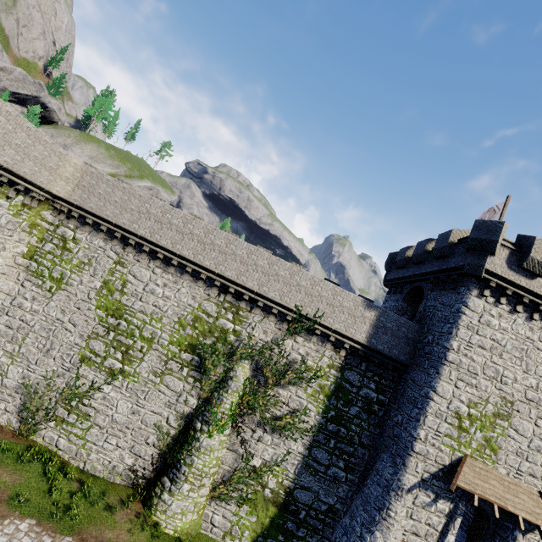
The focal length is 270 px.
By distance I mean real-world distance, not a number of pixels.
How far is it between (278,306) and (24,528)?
14917 millimetres

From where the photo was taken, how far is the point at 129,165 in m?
56.6

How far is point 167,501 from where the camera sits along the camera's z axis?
47.6 feet

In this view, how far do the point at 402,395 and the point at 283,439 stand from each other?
25.1 ft

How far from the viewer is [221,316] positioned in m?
17.1

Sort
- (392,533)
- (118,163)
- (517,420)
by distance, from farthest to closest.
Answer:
1. (118,163)
2. (517,420)
3. (392,533)

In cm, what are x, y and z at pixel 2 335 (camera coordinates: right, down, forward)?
(-1614, 389, 1627)

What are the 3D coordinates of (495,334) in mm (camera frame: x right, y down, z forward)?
(12316, 3502, 14844)

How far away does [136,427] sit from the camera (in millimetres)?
16047

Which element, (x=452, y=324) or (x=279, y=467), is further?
(x=279, y=467)

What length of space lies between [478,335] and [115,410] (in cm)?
2115

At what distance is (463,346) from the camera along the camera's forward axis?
48.1 ft

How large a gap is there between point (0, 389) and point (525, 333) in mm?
30136

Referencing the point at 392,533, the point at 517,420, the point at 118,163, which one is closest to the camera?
the point at 392,533

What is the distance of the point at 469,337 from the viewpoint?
581 inches

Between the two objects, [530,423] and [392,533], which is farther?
[530,423]

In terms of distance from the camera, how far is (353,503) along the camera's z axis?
588 inches

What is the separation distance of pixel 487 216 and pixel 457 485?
1706 cm

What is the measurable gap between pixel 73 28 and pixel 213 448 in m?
110

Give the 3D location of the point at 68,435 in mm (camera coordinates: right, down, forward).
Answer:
(-11823, 9602, 15797)

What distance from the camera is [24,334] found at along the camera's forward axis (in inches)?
643

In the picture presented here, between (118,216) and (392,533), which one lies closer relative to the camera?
(392,533)

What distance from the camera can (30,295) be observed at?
54.6 feet
